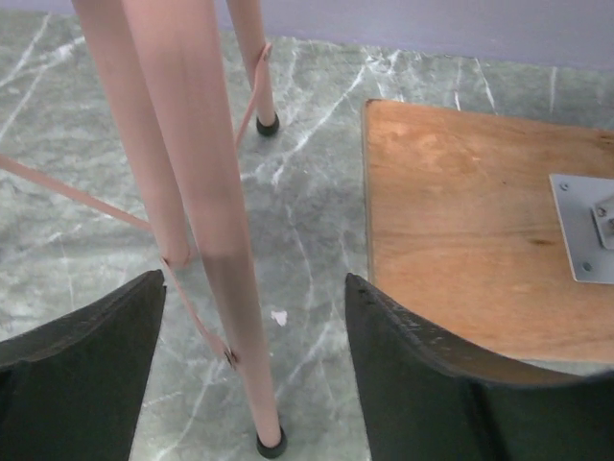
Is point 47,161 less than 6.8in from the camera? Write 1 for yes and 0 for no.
0
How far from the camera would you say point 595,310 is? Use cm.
35.5cm
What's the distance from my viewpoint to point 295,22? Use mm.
397mm
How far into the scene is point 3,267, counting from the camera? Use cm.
27.4cm
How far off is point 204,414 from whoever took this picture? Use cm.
27.2cm
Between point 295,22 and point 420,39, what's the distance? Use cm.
12.7cm
